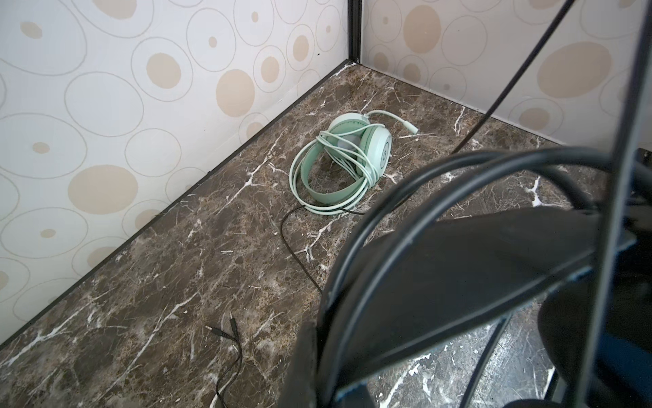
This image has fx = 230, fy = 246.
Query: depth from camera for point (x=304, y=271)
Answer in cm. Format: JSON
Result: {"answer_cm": 42.6}
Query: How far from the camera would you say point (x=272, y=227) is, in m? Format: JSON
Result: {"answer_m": 0.479}
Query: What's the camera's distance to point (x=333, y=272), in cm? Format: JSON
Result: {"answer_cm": 8.6}
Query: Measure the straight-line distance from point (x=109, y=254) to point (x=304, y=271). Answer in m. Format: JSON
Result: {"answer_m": 0.459}
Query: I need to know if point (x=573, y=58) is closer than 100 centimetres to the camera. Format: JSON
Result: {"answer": true}
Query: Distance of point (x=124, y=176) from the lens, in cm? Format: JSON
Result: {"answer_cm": 46.7}
